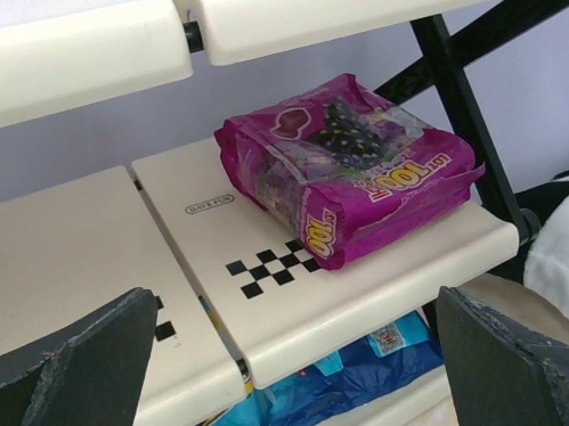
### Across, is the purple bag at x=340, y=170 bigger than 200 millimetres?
No.

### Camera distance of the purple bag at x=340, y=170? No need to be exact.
About 14 inches.

